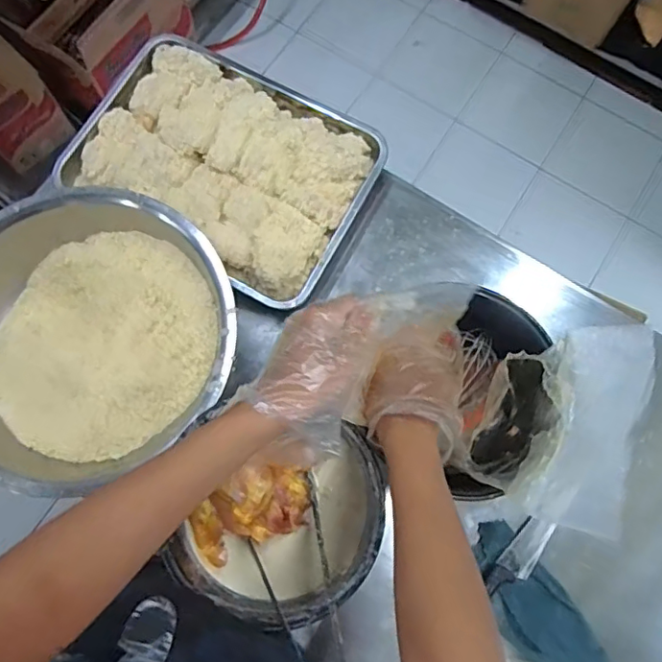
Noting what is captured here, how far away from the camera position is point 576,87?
1.691 metres

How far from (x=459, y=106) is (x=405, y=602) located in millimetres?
1595

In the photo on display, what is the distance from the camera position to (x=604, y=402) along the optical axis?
0.697m

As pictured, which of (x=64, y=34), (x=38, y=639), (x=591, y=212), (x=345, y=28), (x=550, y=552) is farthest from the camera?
(x=345, y=28)

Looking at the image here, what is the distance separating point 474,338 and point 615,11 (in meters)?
1.348

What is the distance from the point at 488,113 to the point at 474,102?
5.8 cm

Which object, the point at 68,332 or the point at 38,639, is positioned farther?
the point at 68,332

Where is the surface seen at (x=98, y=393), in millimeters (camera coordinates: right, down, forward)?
(-282, 76, 676)

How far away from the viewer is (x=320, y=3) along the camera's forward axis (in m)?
1.756

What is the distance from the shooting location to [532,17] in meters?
1.603

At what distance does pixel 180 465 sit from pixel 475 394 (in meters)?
0.389

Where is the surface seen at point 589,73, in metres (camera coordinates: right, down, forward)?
(0.798, -0.795, 1.719)

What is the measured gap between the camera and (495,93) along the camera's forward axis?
5.598 feet

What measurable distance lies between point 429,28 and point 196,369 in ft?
5.123

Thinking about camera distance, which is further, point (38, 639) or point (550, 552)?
point (550, 552)

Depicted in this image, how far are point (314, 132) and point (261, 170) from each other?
90 mm

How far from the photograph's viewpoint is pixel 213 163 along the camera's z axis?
72.3 centimetres

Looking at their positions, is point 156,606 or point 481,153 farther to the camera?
point 481,153

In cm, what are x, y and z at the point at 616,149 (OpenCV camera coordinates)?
(84.2, -53.6, 164.3)

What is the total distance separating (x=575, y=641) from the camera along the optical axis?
649mm

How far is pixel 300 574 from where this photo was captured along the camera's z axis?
0.634m

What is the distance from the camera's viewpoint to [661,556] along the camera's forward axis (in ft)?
2.295

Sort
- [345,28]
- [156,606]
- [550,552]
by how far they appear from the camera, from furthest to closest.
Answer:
1. [345,28]
2. [550,552]
3. [156,606]
